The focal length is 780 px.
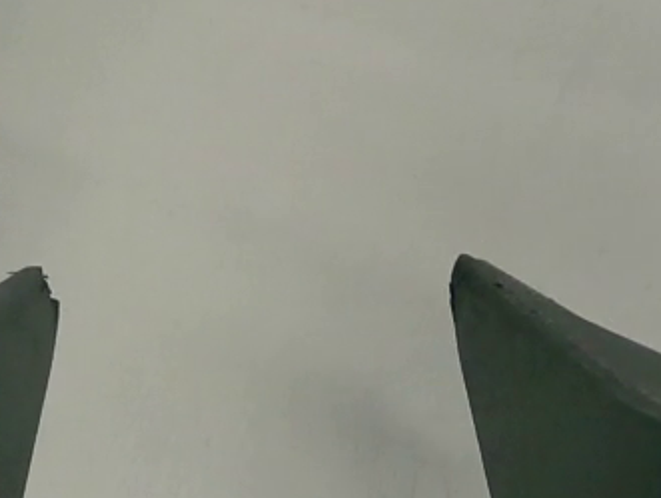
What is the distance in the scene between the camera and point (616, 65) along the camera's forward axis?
0.40m

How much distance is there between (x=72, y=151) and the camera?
1.439 feet

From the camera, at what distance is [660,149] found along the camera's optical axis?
14.98 inches

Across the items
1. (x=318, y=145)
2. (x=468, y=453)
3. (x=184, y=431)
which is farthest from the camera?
(x=318, y=145)

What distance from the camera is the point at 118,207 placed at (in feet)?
1.39

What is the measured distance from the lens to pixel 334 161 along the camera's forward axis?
0.41m

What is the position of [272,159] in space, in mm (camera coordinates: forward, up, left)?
(415, 48, 31)

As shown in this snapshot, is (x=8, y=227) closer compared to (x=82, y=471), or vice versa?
(x=82, y=471)

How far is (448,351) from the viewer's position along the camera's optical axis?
37.1 cm

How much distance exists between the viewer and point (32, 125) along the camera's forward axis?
44.9cm

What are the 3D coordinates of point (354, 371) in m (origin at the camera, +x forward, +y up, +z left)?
(0.376, -0.057, -0.011)

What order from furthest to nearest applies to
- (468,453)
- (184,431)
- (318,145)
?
(318,145) > (184,431) > (468,453)

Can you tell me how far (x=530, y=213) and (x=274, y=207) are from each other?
0.416 ft

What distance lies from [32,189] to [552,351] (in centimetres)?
39.1

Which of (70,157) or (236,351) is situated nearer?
(236,351)

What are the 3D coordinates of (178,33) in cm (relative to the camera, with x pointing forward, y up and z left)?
(44.9, 12.8, 9.0)

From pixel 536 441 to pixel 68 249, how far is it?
14.02 inches

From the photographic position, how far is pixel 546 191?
0.38 metres

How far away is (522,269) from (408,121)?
0.10m

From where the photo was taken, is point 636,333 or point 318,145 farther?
point 318,145

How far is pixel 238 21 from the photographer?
0.44m

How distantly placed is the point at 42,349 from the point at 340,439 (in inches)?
9.70

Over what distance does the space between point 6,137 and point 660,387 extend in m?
0.43
